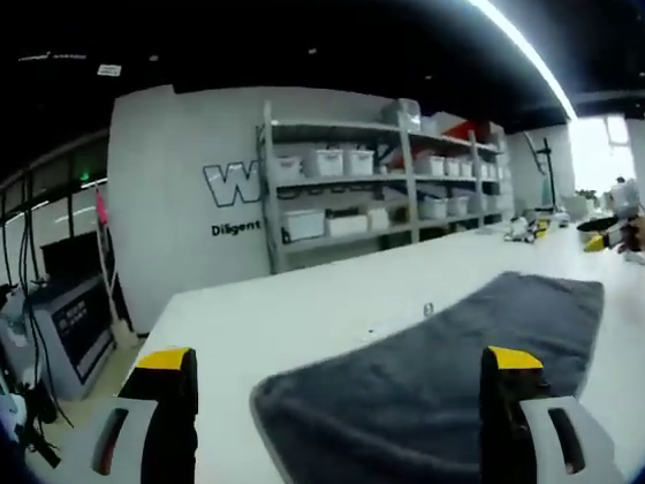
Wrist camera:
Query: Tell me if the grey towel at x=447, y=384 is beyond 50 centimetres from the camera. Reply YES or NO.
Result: NO
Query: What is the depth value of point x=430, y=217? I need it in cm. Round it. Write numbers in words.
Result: Three hundred three centimetres
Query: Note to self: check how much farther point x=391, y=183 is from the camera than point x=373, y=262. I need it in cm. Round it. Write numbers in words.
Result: Two hundred twenty-one centimetres
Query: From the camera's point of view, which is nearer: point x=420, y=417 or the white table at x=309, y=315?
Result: Point x=420, y=417
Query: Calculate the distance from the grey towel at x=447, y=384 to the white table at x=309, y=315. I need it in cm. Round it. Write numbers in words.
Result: Thirty-six centimetres
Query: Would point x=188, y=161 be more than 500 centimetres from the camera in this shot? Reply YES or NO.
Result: NO
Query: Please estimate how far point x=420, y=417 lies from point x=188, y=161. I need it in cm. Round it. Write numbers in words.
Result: Two hundred sixty-nine centimetres
